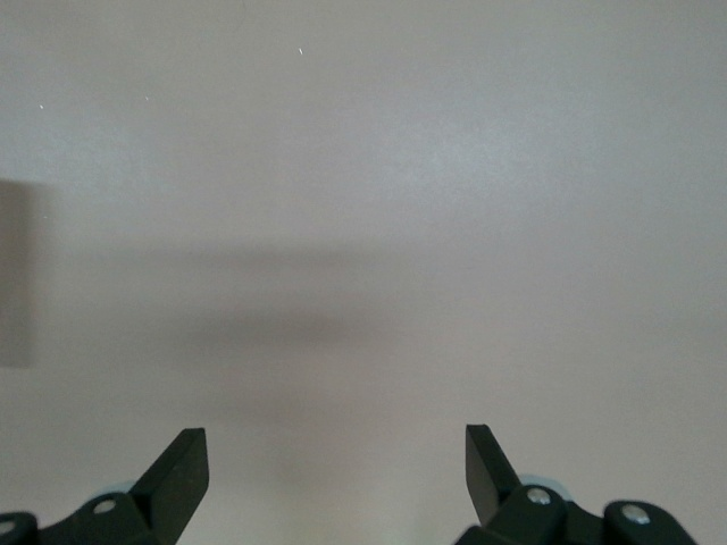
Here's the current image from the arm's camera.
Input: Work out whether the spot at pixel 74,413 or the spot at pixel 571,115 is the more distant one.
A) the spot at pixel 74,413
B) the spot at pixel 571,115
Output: A)
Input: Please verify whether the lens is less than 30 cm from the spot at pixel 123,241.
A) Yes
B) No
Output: B)
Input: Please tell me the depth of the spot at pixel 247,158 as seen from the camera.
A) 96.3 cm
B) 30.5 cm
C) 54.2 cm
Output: C)
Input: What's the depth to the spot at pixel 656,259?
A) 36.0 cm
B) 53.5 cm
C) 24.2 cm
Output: B)
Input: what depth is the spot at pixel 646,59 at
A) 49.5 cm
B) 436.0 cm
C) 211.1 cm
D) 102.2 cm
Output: A)
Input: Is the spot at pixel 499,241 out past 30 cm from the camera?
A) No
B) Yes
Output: B)
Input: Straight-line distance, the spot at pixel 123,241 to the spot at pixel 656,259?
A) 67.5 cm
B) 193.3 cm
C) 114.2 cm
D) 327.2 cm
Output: A)
